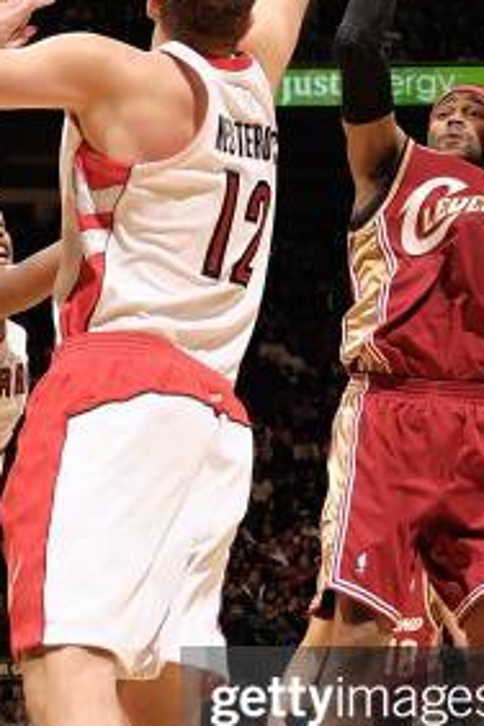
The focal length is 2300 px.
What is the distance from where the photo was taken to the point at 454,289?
690cm

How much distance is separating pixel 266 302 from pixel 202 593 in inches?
1082

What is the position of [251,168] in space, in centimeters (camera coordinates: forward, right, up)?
(452, 2, 38)

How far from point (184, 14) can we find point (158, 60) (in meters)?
0.19

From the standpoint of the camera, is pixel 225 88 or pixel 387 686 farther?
pixel 387 686

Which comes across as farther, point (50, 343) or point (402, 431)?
point (50, 343)

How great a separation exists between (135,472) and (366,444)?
8.80 ft

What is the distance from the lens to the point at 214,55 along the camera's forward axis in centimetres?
458

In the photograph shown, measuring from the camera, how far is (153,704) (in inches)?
179

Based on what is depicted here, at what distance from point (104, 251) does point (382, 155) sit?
2741 mm

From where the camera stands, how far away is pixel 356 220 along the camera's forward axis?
281 inches

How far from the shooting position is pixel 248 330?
4.61m

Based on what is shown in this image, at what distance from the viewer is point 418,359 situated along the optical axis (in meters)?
6.94

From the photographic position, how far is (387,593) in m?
6.80

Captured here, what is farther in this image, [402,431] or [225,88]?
[402,431]

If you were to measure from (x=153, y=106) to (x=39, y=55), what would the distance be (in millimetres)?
246

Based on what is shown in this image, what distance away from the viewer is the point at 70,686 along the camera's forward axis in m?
4.19

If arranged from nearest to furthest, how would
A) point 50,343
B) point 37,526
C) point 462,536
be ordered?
point 37,526 → point 462,536 → point 50,343

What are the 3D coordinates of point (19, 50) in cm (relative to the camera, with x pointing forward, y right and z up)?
(432, -41, 58)

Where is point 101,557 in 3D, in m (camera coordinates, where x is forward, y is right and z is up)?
(4.23, -0.26, -0.36)

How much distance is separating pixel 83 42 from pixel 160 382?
2.13ft

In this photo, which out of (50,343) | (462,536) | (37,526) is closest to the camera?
(37,526)

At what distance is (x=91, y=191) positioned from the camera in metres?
4.39
